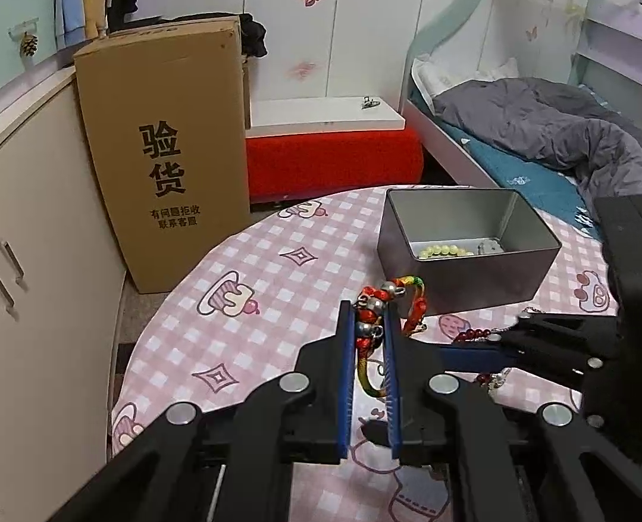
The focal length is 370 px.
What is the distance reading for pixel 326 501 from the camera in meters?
0.191

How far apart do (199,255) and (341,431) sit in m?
1.129

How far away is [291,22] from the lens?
129.6 centimetres

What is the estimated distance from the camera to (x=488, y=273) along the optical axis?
0.270 m

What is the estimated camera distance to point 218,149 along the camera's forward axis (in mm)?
923

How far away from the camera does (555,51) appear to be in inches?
59.68

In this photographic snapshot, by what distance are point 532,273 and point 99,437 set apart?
3.160ft

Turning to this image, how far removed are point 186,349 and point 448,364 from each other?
19.1 cm

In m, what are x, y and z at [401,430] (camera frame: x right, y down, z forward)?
(0.016, 0.037, 0.072)

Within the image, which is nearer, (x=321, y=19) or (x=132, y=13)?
(x=132, y=13)

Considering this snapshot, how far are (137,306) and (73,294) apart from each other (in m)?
0.409

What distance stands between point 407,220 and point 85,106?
85.9 centimetres

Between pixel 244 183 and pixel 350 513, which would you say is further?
pixel 244 183

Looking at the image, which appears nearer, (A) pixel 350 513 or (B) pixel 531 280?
(A) pixel 350 513

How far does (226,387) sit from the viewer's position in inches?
9.75

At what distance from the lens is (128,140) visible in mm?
826

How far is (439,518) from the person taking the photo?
17.8cm

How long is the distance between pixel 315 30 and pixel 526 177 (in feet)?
3.425

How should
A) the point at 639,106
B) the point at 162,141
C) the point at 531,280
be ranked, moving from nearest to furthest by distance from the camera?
the point at 531,280 < the point at 162,141 < the point at 639,106

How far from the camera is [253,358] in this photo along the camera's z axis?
0.877 feet

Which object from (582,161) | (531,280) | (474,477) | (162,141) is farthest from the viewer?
(582,161)

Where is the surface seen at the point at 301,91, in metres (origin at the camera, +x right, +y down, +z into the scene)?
(-0.100, -0.751, 1.522)

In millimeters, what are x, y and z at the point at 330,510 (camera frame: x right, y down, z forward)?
(0, 152, 186)
